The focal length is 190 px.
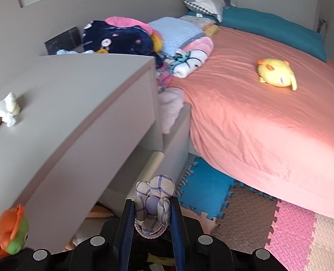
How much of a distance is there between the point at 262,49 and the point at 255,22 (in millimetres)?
479

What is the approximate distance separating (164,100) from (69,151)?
20.59 inches

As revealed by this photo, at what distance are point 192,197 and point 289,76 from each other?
79.7cm

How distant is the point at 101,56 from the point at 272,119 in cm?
64.3

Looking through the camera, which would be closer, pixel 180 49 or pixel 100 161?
pixel 100 161

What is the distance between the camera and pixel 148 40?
61.1 cm

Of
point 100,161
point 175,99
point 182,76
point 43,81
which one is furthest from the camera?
point 182,76

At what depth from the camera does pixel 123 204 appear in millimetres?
556

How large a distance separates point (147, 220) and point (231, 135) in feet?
2.382

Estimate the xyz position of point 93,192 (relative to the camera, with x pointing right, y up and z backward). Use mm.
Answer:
(-140, -108, -332)

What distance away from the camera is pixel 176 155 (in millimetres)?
796

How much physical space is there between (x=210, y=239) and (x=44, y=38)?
0.800m

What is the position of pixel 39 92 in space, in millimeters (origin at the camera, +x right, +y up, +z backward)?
(-270, 102, -338)

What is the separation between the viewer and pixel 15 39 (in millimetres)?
439

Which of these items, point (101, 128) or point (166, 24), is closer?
point (101, 128)

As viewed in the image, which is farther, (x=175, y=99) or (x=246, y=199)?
(x=246, y=199)

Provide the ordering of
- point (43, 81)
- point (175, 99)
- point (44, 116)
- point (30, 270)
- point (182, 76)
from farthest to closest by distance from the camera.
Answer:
point (182, 76) > point (175, 99) > point (43, 81) > point (44, 116) > point (30, 270)

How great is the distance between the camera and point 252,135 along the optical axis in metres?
0.727

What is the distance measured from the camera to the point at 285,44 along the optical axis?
1.349 metres

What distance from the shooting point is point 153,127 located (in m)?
0.525

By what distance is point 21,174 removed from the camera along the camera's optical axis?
19.4 centimetres

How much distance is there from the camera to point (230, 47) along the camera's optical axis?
1135 mm

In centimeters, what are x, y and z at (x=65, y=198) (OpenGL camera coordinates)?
(-16.0, -9.7, -25.7)
